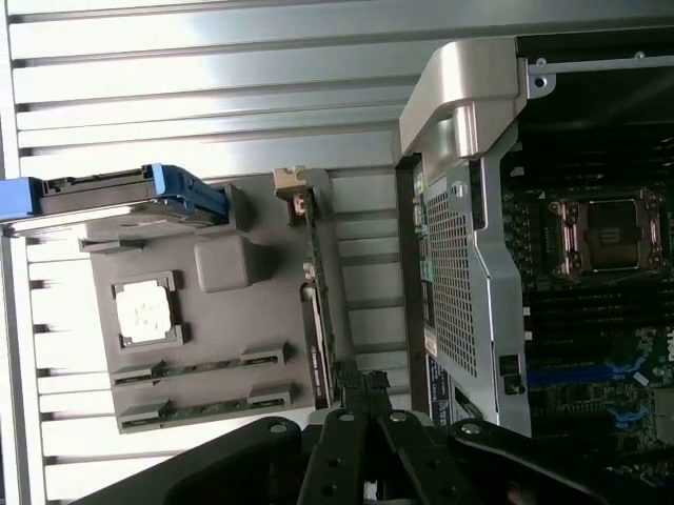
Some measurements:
| the spot at (631, 456) depth estimate (centimetres) | 36 |
| the spot at (60, 286) depth estimate (centimetres) | 37 |
| the spot at (437, 129) depth from viewpoint (centimetres) | 25 |
| d(the spot at (631, 456), the spot at (90, 395)) (centimetres) | 48 |
| depth reading for the spot at (560, 476) (centimetres) | 8 |
| camera range to the spot at (166, 231) (centimetres) | 32 |
